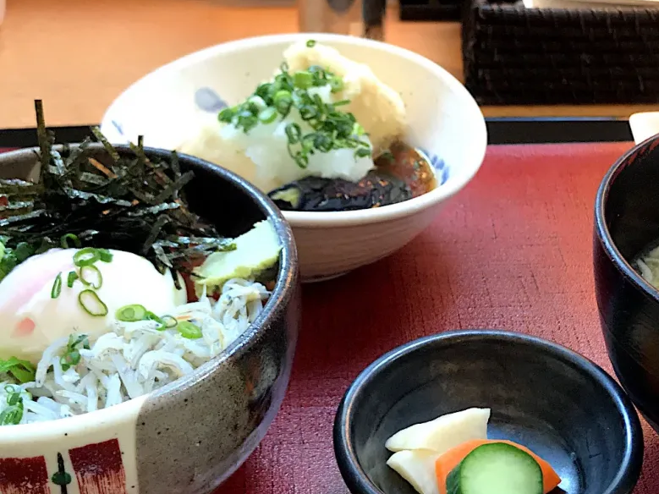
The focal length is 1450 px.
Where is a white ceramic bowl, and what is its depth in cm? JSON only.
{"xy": [258, 63], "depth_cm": 56.9}
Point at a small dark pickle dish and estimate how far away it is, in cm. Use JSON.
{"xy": [520, 414], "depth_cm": 44.6}
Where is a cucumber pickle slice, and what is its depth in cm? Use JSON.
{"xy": [494, 488], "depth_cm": 40.4}
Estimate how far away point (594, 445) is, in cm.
42.6
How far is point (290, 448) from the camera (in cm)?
44.6
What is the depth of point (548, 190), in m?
0.557
